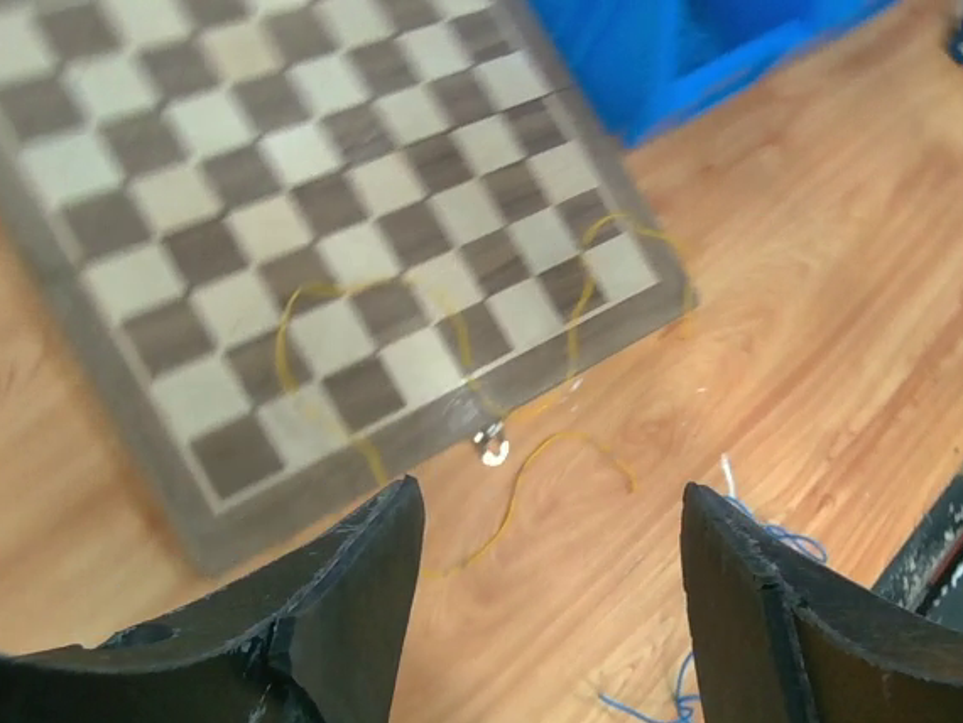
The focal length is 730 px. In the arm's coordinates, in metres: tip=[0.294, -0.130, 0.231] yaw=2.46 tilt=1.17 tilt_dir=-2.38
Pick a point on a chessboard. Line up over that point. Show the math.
Chessboard: pixel (301, 181)
Where the gripper would land: (414, 557)
Gap right in the image: about -0.068 m
Gap up in the image: about 0.173 m
Image right, in the arm's axes = (cos(yaw), sin(yaw)) = (cos(2.46), sin(2.46)) = (-0.777, 0.630)
Image up, in the arm's axes = (-sin(yaw), cos(yaw)) = (-0.630, -0.777)
Move = gap right * image right + gap up * image up = -0.068 * (-0.777, 0.630) + 0.173 * (-0.630, -0.777) = (-0.056, -0.177) m
Target = tip + move = (0.294, -0.130) + (-0.056, -0.177) = (0.238, -0.307) m
Distance to move = sqrt((-0.056)^2 + (-0.177)^2) = 0.186 m
Lined up before moving (within 0.02 m)? 0.186 >= 0.02, so no
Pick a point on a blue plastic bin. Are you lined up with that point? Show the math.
Blue plastic bin: pixel (664, 58)
Where the gripper would land: (414, 557)
Gap right in the image: about 0.099 m
Gap up in the image: about 0.244 m
Image right, in the arm's axes = (cos(yaw), sin(yaw)) = (cos(2.46), sin(2.46)) = (-0.777, 0.630)
Image up, in the arm's axes = (-sin(yaw), cos(yaw)) = (-0.630, -0.777)
Move = gap right * image right + gap up * image up = 0.099 * (-0.777, 0.630) + 0.244 * (-0.630, -0.777) = (-0.231, -0.127) m
Target = tip + move = (0.294, -0.130) + (-0.231, -0.127) = (0.063, -0.257) m
Distance to move = sqrt((-0.231)^2 + (-0.127)^2) = 0.264 m
Lined up (within 0.02 m)? 0.264 >= 0.02, so no
